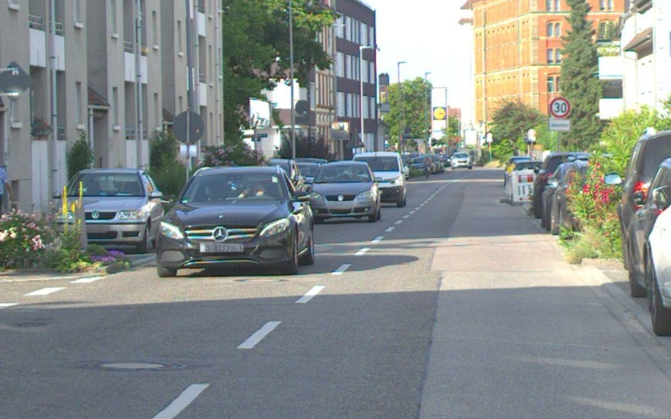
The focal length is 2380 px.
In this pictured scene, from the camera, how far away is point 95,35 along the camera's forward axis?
211ft

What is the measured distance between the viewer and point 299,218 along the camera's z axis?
101 feet

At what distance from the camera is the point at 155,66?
7561 centimetres

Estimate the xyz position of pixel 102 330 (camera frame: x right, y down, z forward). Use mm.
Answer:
(-2009, 1035, 20565)

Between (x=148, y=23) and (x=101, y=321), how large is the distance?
180 ft

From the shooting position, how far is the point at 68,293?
26.6 m

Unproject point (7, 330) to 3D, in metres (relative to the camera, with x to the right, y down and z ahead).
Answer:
(-2.85, 1.05, 20.73)

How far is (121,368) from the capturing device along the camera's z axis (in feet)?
55.1

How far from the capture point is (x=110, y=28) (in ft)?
230

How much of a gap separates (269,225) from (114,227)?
8182 millimetres

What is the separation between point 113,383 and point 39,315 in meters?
7.14

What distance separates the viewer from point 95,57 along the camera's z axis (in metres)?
64.2

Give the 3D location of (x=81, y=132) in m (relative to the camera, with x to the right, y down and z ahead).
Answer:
(-6.72, -2.03, 63.08)

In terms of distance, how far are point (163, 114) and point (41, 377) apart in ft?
207

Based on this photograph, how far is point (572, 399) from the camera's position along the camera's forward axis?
14852mm

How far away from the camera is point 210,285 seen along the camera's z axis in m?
27.6
